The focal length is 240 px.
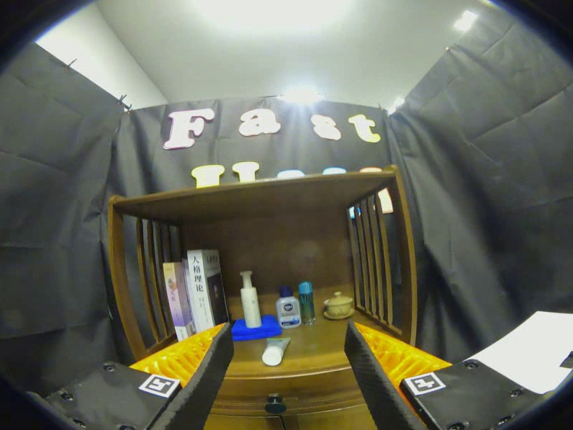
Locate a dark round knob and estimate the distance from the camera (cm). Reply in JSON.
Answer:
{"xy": [275, 403], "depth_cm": 29.2}

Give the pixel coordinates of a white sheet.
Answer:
[542, 360]

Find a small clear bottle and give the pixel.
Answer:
[288, 310]

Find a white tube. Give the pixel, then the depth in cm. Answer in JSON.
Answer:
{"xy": [276, 351], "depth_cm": 37.7}

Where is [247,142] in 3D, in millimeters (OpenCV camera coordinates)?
(-216, -457, 1235)

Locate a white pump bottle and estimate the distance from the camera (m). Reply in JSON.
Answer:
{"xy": [250, 301], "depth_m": 0.566}

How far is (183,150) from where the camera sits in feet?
3.764

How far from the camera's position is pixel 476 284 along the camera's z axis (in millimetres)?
731

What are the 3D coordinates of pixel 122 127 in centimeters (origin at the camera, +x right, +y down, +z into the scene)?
(-99.8, -64.2, 108.8)

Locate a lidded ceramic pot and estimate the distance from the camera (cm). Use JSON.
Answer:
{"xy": [338, 305], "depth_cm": 57.4}

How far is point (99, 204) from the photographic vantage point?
0.829 metres

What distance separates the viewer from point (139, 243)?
447 millimetres

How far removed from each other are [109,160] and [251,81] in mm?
1951

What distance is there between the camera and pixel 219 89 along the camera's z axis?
2.298 m

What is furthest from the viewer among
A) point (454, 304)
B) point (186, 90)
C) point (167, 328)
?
point (186, 90)

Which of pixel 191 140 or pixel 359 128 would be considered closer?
pixel 191 140

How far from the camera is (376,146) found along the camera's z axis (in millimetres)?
1445

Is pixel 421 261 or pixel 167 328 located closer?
pixel 167 328

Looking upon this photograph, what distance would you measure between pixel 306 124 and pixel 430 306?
1391 mm

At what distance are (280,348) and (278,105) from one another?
1.516 meters

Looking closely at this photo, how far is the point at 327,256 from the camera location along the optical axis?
70.1 centimetres

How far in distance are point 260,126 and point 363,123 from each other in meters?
0.743

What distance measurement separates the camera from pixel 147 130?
1.143m
